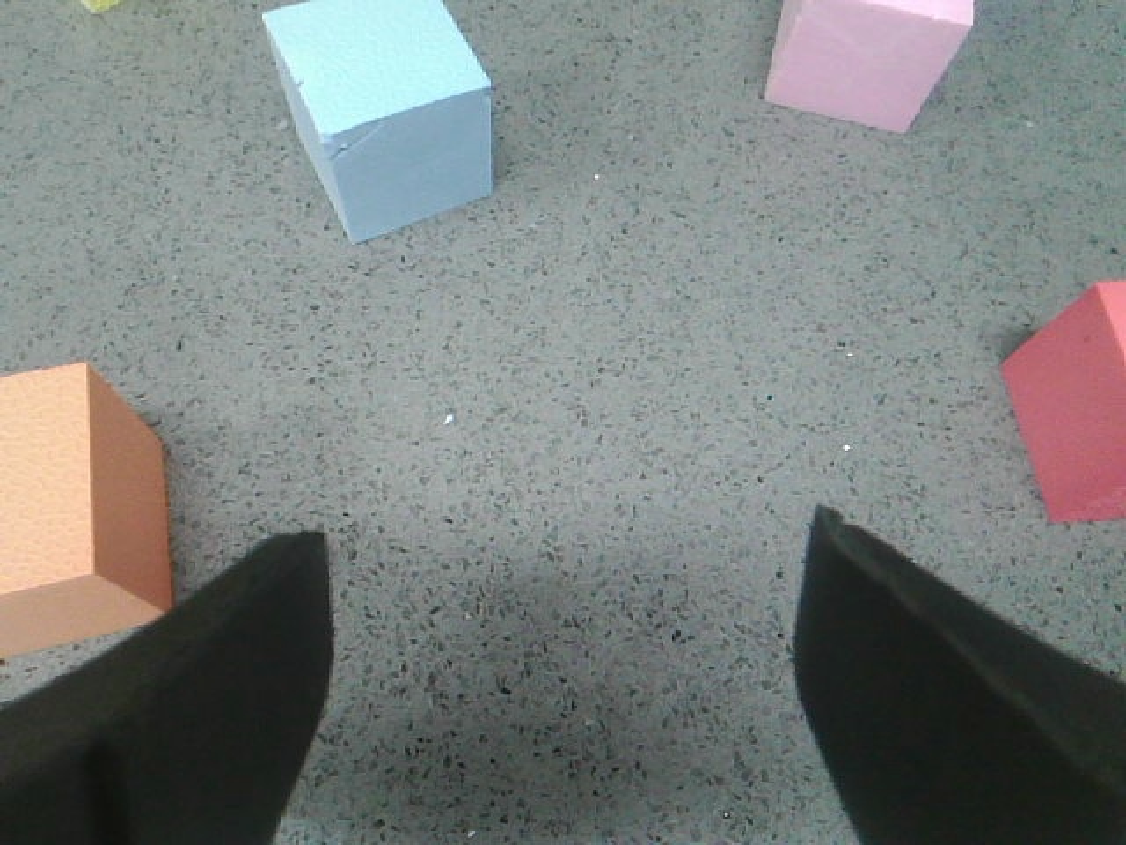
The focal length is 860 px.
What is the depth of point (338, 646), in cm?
26.8
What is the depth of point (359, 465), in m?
0.29
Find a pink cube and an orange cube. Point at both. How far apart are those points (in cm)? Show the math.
Pink cube: pixel (854, 60), depth ≈ 34.8 cm
Orange cube: pixel (83, 497), depth ≈ 22.1 cm
Gap in the image plane ≈ 28.6 cm
Depth gap = 34.8 − 22.1 = 12.7 cm
Straight-line distance = √(gap in the image plane² + depth gap²) = √(28.6² + 12.7²) = 31.3 cm
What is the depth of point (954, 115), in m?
0.38
